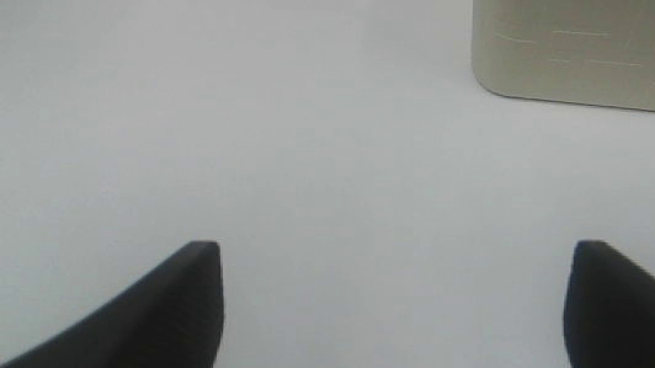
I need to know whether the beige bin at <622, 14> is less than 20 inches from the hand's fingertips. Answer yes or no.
Yes

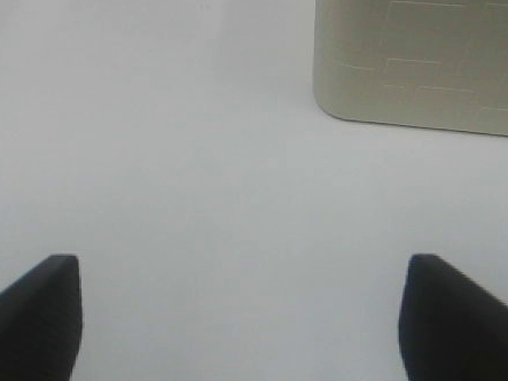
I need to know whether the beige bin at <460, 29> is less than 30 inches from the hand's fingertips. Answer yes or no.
Yes

